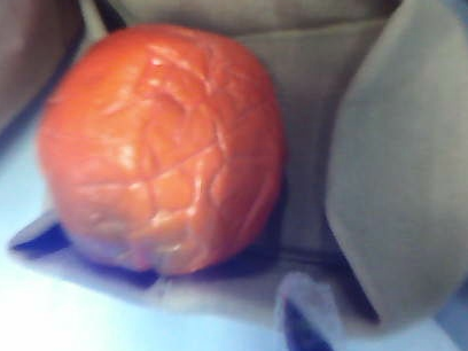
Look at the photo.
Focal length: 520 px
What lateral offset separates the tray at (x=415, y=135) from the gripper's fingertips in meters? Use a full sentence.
The sideways correction needed to align the end effector with the tray at (x=415, y=135) is 0.078 m to the right.

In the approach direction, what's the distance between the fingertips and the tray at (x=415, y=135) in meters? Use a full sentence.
Depth-wise, along the approach, the tray at (x=415, y=135) lies in front of the fingers by 0.062 m.

